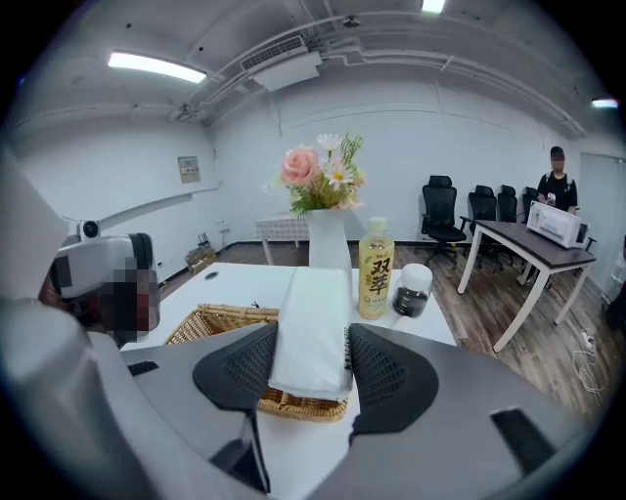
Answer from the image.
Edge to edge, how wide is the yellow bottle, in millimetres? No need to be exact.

55 millimetres

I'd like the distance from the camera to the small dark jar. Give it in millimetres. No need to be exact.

That's 246 millimetres.

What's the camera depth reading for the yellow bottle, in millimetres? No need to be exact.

227 millimetres or so.

